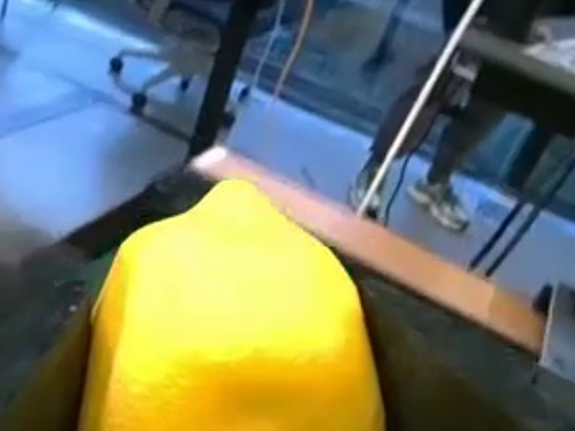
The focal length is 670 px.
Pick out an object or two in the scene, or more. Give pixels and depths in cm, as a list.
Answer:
- smooth yellow toy lemon (221,371): 8.3 cm

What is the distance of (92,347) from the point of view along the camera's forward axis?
0.301 feet

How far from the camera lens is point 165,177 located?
1.738 ft

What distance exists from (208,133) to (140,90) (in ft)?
2.519

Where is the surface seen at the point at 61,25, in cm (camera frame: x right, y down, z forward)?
(-115.8, -97.7, 327.9)

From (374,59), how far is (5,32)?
1.743 metres

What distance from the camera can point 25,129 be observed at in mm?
2295

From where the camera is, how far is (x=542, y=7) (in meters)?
0.803

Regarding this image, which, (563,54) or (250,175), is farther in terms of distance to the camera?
(563,54)

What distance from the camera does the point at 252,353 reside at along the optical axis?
3.34 inches

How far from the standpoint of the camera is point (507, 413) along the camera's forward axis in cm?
7.2

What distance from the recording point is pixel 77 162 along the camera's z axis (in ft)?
7.290

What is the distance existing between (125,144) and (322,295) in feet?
8.019

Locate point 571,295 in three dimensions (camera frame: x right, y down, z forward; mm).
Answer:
(217, 62, 578)

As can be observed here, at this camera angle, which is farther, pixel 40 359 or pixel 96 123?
pixel 96 123

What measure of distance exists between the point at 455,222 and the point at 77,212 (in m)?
1.463

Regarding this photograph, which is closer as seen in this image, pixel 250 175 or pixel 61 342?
pixel 61 342

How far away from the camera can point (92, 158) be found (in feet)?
7.484
